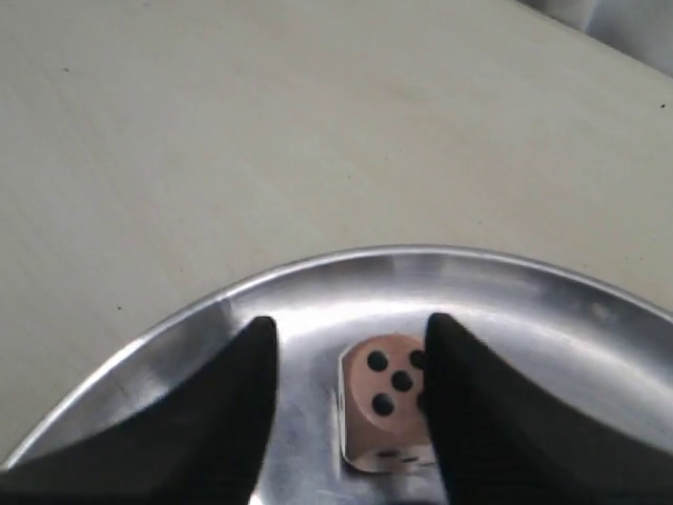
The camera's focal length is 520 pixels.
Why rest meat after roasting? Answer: Resting lets the juices settle so that less is lost when the meat is cut.
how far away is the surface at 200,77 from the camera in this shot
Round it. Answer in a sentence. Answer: The surface at 200,77 lies at roughly 0.26 m from the camera.
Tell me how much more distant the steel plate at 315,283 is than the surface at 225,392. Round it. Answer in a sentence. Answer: The steel plate at 315,283 sits deeper in the scene than the surface at 225,392, by 0.10 m.
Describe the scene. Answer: A small die with dark dots sits in a shiny, round metal dish on a pale, light-coloured surface. Two dark gripper fingers reach in from the bottom of the view, one on each side of the die.
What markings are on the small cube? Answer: It has dark round dots on its faces.
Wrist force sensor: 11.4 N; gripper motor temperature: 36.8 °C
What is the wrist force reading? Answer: 11.4 N
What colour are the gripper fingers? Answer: Black
